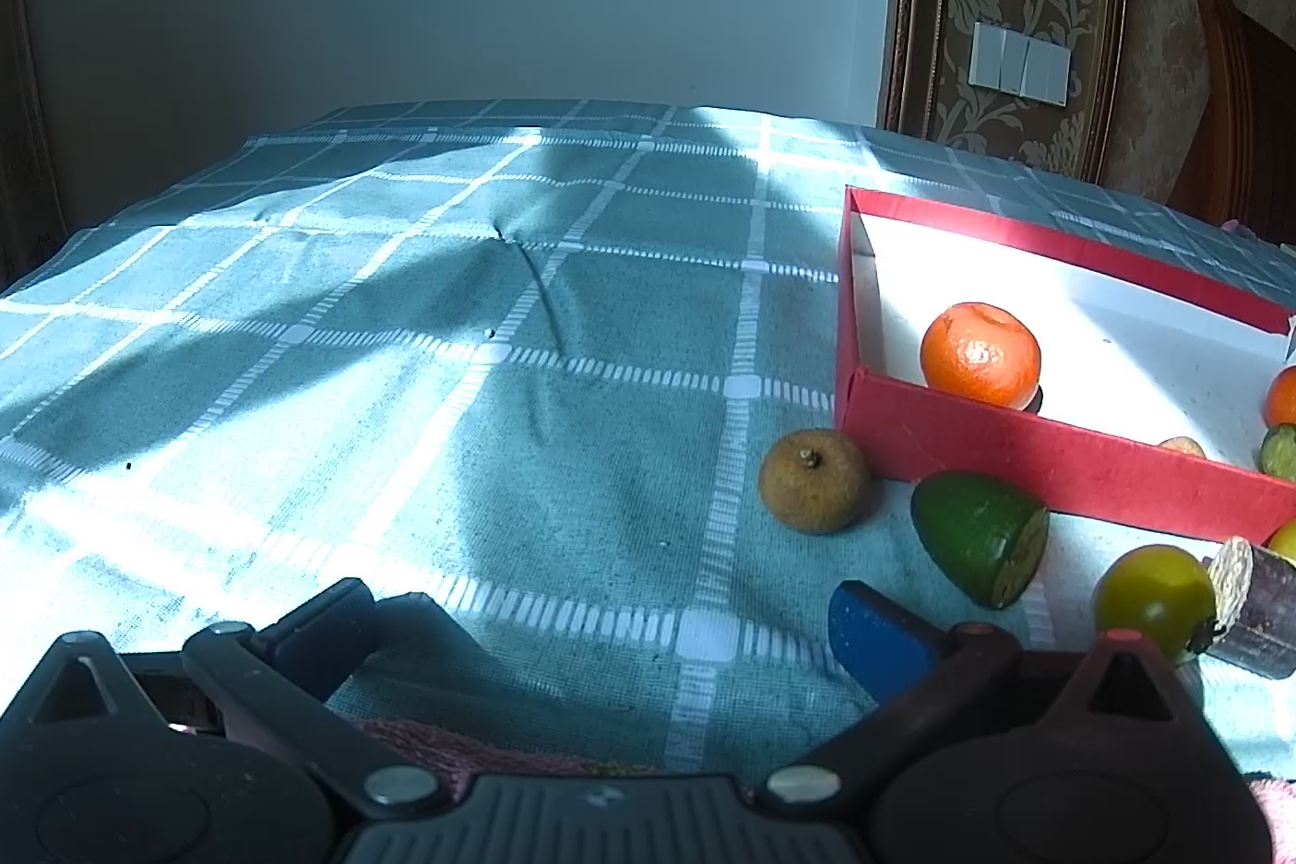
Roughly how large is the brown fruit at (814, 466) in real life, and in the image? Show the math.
True span ≈ 2.6 cm
Edge pixels: (814, 429), (814, 532)
Span in the image = 532 - 429 = 103 px
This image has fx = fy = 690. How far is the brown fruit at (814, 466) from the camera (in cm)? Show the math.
Distance = focal length × true span / span in the image = 690 × 2.6 / 103 = 17.4 cm
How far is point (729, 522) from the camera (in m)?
0.181
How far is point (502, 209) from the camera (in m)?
0.370
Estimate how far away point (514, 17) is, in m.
0.756
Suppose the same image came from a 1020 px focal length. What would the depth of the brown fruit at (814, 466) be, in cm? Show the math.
Distance = focal length × true span / span in the image = 1020 × 2.6 / 103 = 25.7 cm
